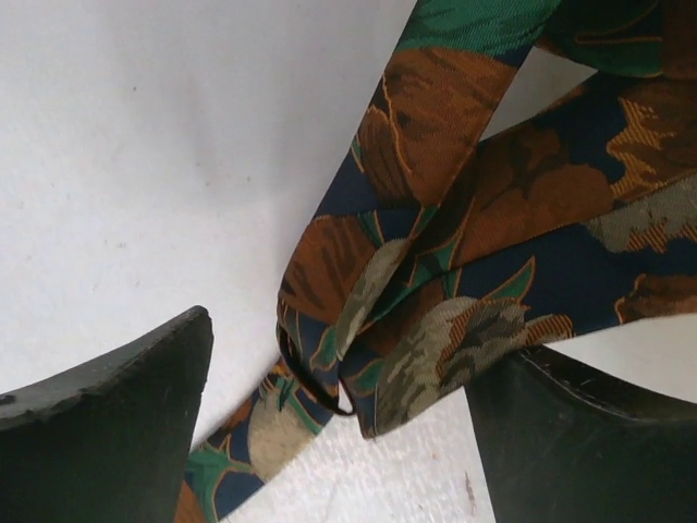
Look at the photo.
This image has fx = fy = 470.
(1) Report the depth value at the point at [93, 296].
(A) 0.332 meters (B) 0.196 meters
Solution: (B)
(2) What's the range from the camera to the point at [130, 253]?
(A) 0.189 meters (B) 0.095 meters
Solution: (A)
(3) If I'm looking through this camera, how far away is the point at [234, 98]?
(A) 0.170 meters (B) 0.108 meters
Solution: (A)
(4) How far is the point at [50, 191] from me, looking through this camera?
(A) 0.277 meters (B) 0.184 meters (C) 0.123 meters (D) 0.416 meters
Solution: (B)
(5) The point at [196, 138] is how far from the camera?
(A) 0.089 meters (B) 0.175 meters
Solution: (B)
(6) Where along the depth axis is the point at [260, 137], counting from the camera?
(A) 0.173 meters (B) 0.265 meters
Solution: (A)
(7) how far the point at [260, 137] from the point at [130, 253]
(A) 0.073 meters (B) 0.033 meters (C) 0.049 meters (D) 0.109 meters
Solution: (A)
